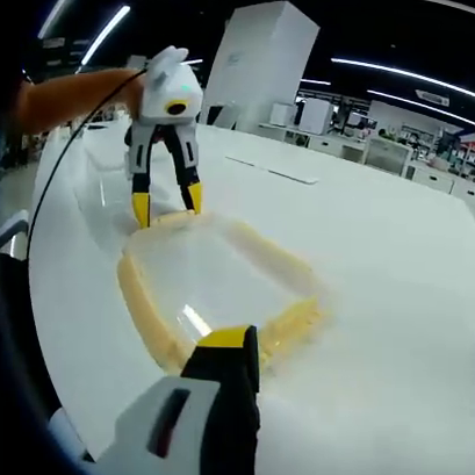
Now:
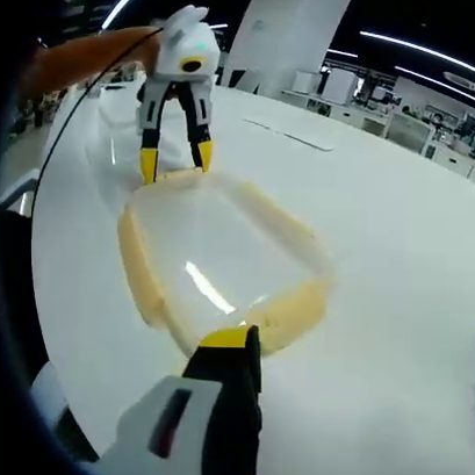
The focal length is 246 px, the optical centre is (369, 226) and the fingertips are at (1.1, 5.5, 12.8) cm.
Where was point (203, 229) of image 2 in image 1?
[202, 270]
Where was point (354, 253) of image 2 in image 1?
[348, 280]
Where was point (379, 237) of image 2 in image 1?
[370, 264]
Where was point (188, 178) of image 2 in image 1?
[181, 220]
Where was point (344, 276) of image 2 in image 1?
[338, 300]
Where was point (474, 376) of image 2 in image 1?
out of view
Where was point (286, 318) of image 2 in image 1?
[284, 342]
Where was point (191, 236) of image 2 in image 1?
[190, 277]
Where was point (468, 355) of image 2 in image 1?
[470, 364]
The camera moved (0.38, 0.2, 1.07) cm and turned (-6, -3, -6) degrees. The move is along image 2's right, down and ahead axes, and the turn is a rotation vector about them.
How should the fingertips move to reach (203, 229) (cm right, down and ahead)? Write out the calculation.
In image 1: (202, 270)
Lens distortion: too large to triangulate
Depth ≈ 18.3 cm
Right of the camera ≈ -14.7 cm
Down from the camera ≈ 0.3 cm
From the fingertips = (right, down, depth) - fingertips = (-14.7, 0.3, 18.3) - (1.1, 5.5, 12.8) = (-15.8, -5.2, 5.5) cm
Is that point where the fingertips would close? no
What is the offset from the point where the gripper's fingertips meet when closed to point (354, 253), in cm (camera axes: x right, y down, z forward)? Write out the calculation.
In image 1: (348, 280)
Lens distortion: small
Corrected for the turn = (348, 280) rotated by (6, 3, 6) degrees = (357, 252)
Shift in x = 357 - 354 = 3 px, too small to triangulate
Depth ≈ 24.3 cm
Right of the camera = (x - centre x) * depth / focal length = (354 - 369) * 24.3 / 246 = -1.5 cm
Down from the camera = (y - centre y) * depth / focal length = (253 - 226) * 24.3 / 246 = 2.7 cm
From the fingertips = (right, down, depth) - fingertips = (-1.5, 2.7, 24.3) - (1.1, 5.5, 12.8) = (-2.6, -2.8, 11.5) cm
Is that point where the fingertips would close? no
